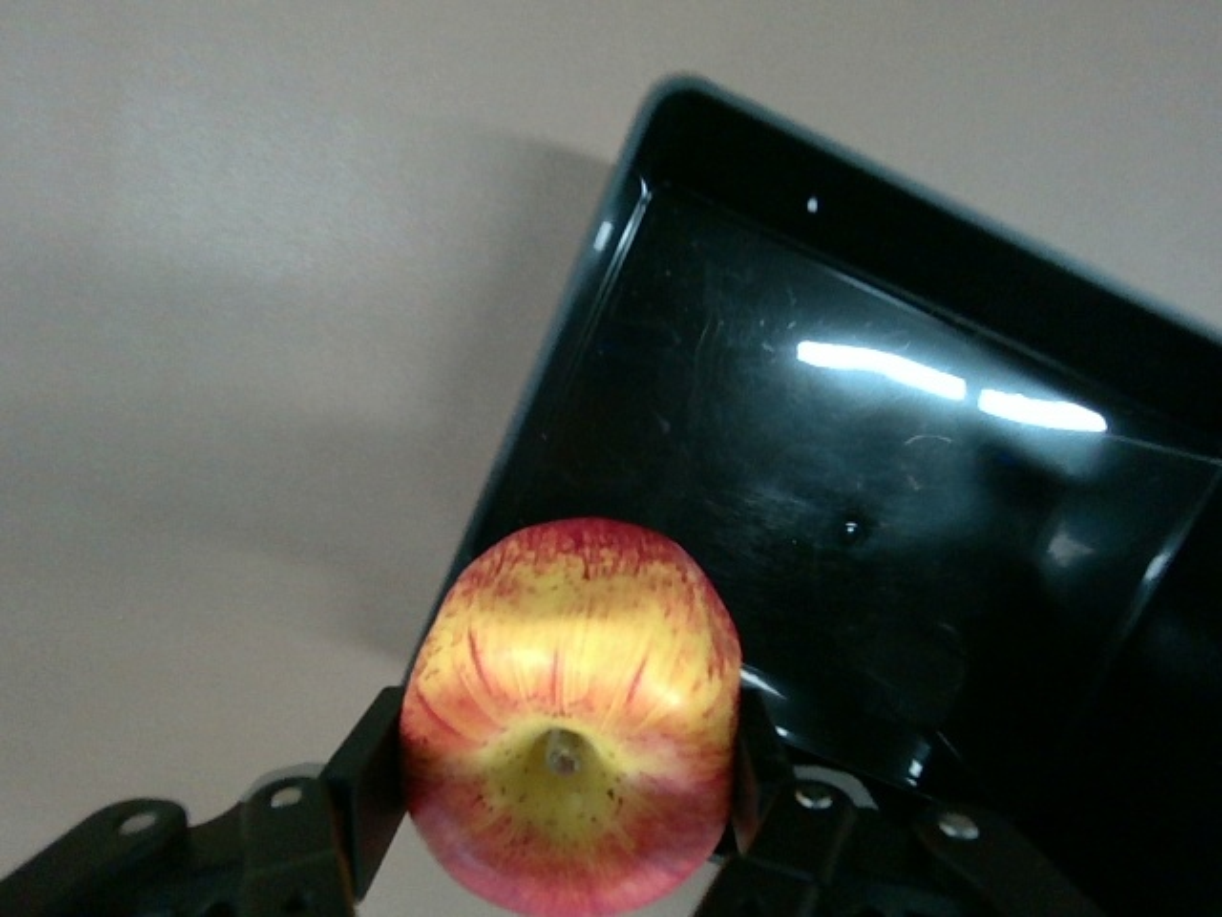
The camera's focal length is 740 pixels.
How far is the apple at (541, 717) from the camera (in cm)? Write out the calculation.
Real size ≈ 6.1 cm
Edge pixels: (401, 717), (736, 717)
Size in the image = 736 - 401 = 335 px
Depth = focal length * real size / size in the image = 740 * 6.1 / 335 = 13.5 cm
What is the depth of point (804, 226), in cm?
30.2
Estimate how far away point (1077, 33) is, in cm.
31.3
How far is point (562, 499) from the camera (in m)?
0.344
